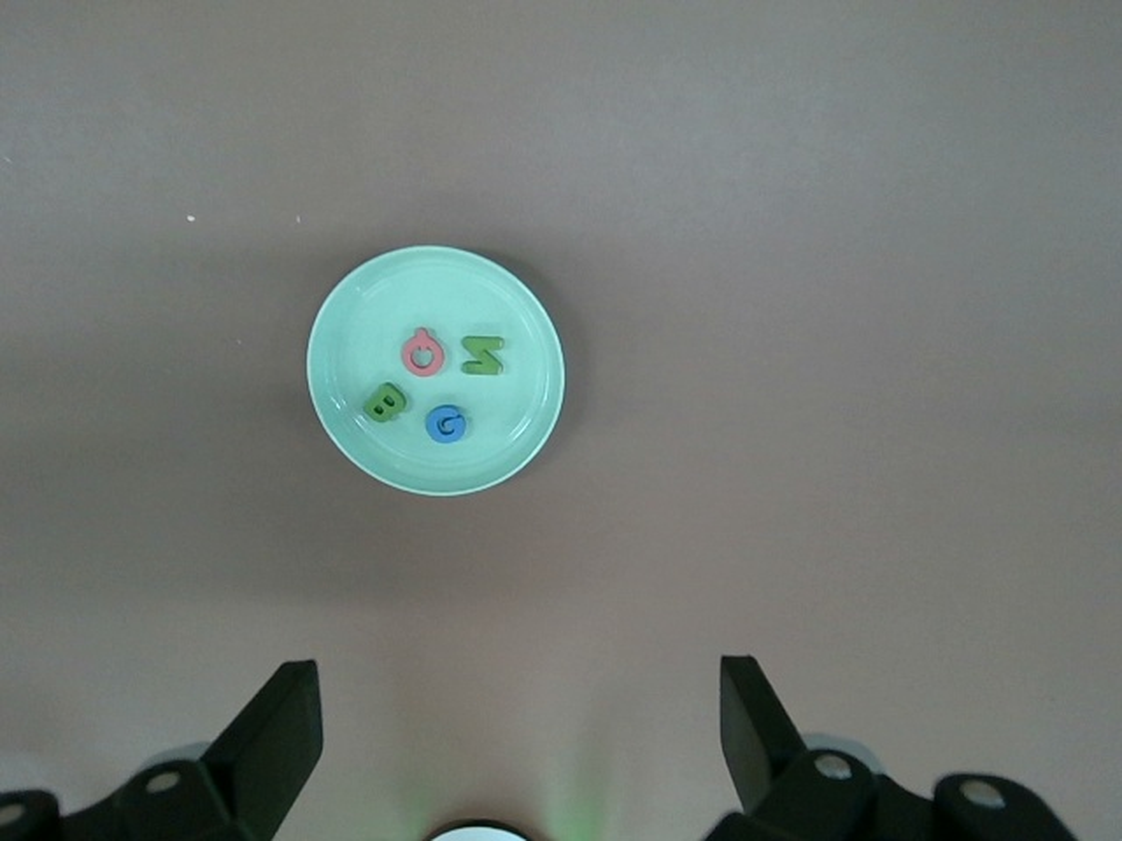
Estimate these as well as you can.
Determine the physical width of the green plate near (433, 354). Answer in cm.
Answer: 19.7 centimetres
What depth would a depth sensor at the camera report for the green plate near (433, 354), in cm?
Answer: 53.6 centimetres
